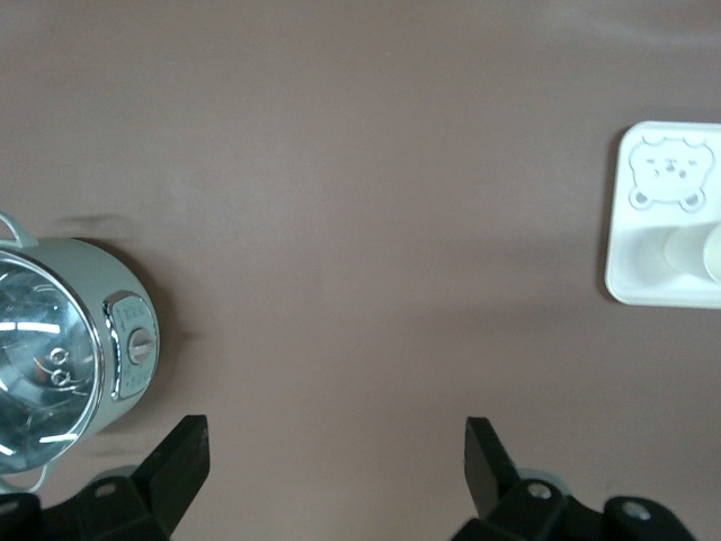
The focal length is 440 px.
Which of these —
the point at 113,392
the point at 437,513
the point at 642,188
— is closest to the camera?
the point at 113,392

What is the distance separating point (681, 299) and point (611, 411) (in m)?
0.169

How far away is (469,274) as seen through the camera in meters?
0.556

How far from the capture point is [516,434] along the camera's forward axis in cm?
57.6

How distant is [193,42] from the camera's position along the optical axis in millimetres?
533

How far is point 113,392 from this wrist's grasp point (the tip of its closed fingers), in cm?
40.2

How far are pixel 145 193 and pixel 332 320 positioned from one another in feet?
0.949

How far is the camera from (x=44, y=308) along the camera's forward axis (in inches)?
19.38

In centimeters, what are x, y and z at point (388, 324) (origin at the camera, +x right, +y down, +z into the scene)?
(3.1, 6.3, 56.5)

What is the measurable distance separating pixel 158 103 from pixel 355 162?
258mm

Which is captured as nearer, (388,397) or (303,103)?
(303,103)

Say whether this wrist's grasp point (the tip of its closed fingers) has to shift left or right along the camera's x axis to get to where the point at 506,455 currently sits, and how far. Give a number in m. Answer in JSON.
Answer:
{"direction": "right", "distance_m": 0.050}

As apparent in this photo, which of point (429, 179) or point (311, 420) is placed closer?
point (429, 179)

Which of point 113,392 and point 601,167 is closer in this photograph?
point 113,392

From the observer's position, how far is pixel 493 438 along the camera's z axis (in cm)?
13.3

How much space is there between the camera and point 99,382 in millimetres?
447

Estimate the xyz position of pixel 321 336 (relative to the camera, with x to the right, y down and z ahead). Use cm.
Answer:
(-5.5, 7.9, 56.9)

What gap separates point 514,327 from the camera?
1.841 feet

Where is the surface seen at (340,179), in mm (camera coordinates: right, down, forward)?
(-29, -120, 547)

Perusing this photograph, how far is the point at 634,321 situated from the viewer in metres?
0.557

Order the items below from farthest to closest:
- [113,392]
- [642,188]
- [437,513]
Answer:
[437,513], [642,188], [113,392]

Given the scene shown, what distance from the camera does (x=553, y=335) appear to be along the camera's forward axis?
561mm

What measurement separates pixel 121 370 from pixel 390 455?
348 millimetres

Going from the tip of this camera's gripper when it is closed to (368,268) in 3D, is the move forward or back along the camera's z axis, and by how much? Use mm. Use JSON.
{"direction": "forward", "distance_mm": 394}

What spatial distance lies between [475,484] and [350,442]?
48.0 cm

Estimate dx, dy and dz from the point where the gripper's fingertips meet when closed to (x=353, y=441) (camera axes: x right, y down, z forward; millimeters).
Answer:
(-4, 160, 419)

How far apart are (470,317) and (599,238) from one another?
0.623 feet
